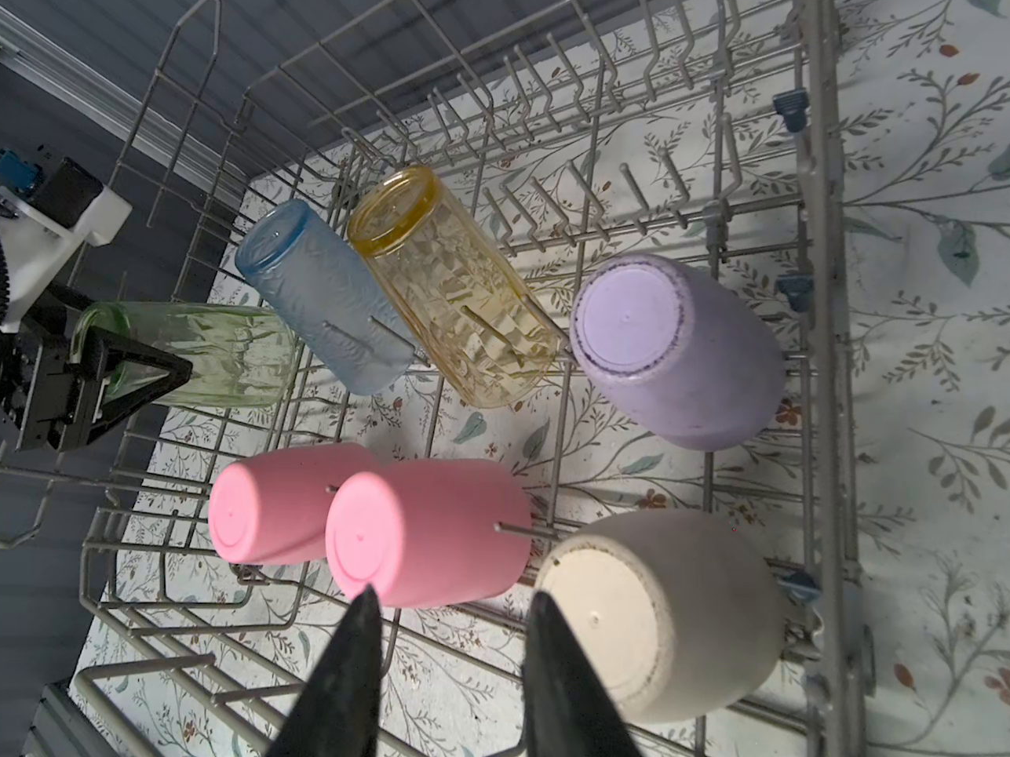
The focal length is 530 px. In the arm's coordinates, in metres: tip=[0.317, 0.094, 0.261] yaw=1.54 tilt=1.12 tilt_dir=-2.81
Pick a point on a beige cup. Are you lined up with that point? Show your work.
Beige cup: at (660, 583)
Where the gripper would land, going straight down: (652, 638)
Gap right in the picture: about 0.005 m
Gap up in the picture: about 0.015 m
Picture right, in the arm's axes = (cos(yaw), sin(yaw)) = (cos(1.54), sin(1.54)) = (0.031, 1.000)
Picture up, in the arm's axes = (-sin(yaw), cos(yaw)) = (-1.000, 0.031)
Move = gap right * picture right + gap up * picture up = 0.005 * (0.031, 1.000) + 0.015 * (-1.000, 0.031) = (-0.015, 0.005) m
New position = tip + move = (0.317, 0.094) + (-0.015, 0.005) = (0.302, 0.099) m
Distance to move = sqrt((-0.015)^2 + 0.005^2) = 0.016 m
Lined up (within 0.02 m)? 0.016 < 0.02, so yes
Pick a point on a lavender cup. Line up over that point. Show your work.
Lavender cup: at (676, 347)
Where the gripper would land, going straight down: (652, 638)
Gap right in the picture: about 0.025 m
Gap up in the picture: about 0.090 m
Picture right, in the arm's axes = (cos(yaw), sin(yaw)) = (cos(1.54), sin(1.54)) = (0.031, 1.000)
Picture up, in the arm's axes = (-sin(yaw), cos(yaw)) = (-1.000, 0.031)
Move = gap right * picture right + gap up * picture up = 0.025 * (0.031, 1.000) + 0.090 * (-1.000, 0.031) = (-0.089, 0.028) m
New position = tip + move = (0.317, 0.094) + (-0.089, 0.028) = (0.228, 0.122) m
Distance to move = sqrt((-0.089)^2 + 0.028^2) = 0.093 m
Already lined up (within 0.02 m)? 0.093 >= 0.02, so no
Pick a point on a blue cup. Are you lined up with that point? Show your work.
Blue cup: at (304, 269)
Where the gripper would land, going straight down: (652, 638)
Gap right in the picture: about -0.199 m
Gap up in the picture: about 0.209 m
Picture right, in the arm's axes = (cos(yaw), sin(yaw)) = (cos(1.54), sin(1.54)) = (0.031, 1.000)
Picture up, in the arm's axes = (-sin(yaw), cos(yaw)) = (-1.000, 0.031)
Move = gap right * picture right + gap up * picture up = -0.199 * (0.031, 1.000) + 0.209 * (-1.000, 0.031) = (-0.215, -0.193) m
New position = tip + move = (0.317, 0.094) + (-0.215, -0.193) = (0.102, -0.099) m
Distance to move = sqrt((-0.215)^2 + (-0.193)^2) = 0.289 m
Lined up (within 0.02 m)? 0.289 >= 0.02, so no
